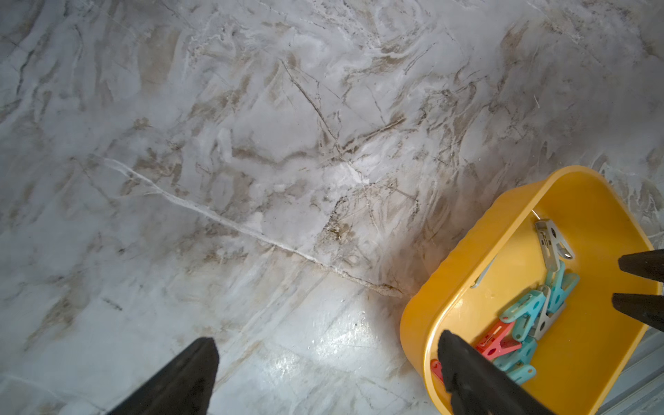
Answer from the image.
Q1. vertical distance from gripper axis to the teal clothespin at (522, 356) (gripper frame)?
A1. Down 0.153 meters.

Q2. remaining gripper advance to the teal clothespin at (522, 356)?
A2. About 0.095 meters.

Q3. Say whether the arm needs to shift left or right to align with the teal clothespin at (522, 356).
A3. Right.

